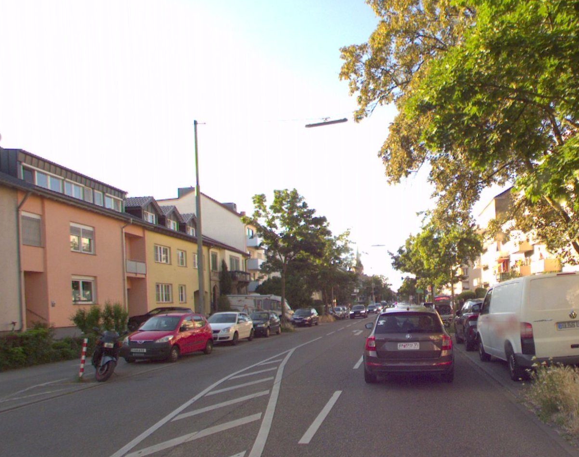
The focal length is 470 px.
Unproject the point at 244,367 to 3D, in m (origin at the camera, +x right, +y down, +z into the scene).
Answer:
(-1.07, 3.59, 12.29)

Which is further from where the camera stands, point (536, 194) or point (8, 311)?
point (8, 311)

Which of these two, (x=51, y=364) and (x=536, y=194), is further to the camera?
(x=51, y=364)

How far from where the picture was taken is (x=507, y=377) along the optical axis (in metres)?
8.13

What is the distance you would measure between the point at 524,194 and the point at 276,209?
75.2 ft

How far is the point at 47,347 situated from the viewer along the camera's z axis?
16.5m

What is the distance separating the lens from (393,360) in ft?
25.2

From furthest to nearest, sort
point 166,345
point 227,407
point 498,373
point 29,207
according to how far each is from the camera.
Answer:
point 29,207, point 166,345, point 498,373, point 227,407

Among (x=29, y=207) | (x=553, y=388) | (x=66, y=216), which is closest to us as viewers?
(x=553, y=388)

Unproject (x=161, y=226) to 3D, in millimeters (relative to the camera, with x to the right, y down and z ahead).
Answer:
(-9829, 85, 42127)

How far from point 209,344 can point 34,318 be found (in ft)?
46.1

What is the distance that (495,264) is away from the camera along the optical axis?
60035mm

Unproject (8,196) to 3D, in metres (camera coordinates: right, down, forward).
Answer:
(-12.91, -1.25, 26.56)

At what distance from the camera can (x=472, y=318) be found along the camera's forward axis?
12831mm

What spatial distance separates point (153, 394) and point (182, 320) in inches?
283

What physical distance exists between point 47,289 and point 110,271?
5483 mm

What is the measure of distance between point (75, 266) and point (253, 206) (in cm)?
1055

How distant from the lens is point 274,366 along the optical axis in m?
12.0

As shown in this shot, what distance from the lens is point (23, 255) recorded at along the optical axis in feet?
88.4

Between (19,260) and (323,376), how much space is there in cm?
2149

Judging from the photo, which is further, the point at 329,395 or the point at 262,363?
the point at 262,363

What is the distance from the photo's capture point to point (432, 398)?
6856 millimetres

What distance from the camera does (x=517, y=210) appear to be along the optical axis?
60.7 ft
